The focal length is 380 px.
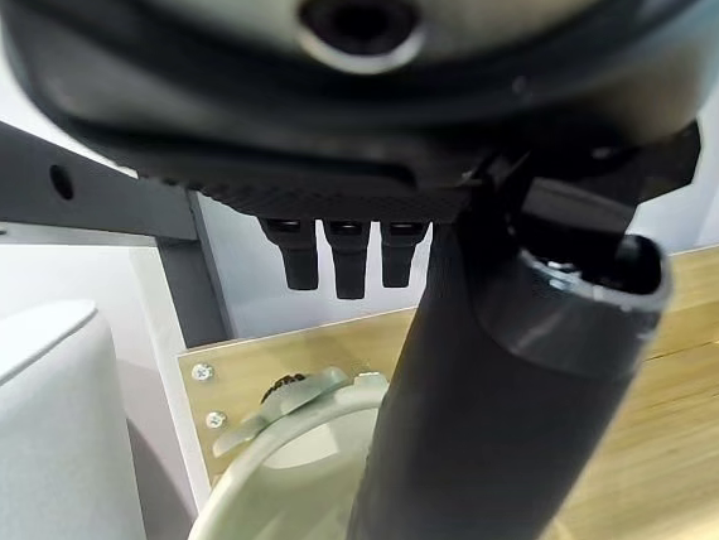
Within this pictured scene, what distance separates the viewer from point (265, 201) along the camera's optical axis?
7.4 cm

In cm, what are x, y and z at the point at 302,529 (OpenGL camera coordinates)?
(-2.1, -9.7, -14.0)

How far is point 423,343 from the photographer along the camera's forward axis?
6.6 centimetres

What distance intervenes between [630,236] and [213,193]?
0.230ft

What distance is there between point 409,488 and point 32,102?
0.08 metres

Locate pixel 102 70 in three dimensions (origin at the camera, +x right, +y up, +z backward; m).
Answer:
(-0.028, 0.022, -0.046)

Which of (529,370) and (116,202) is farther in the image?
(116,202)

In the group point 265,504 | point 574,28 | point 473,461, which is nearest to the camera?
point 574,28

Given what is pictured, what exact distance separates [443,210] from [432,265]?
1.3cm

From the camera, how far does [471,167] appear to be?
56 millimetres

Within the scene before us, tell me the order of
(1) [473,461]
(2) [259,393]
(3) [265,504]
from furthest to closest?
(2) [259,393] → (3) [265,504] → (1) [473,461]

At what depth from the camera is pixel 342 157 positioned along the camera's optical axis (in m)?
0.05

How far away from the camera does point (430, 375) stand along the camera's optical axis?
63 mm

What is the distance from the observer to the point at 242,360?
0.782 feet

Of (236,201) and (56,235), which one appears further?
(56,235)

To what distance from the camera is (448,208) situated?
73mm

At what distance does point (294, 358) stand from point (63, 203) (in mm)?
148

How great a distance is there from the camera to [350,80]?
45 mm

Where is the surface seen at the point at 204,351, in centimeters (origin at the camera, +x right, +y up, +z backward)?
(-9.3, -5.0, -23.8)

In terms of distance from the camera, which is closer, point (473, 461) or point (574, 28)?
point (574, 28)

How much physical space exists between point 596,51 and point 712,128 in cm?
39.5

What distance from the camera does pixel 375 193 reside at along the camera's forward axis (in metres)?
0.07

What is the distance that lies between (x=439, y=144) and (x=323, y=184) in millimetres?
21
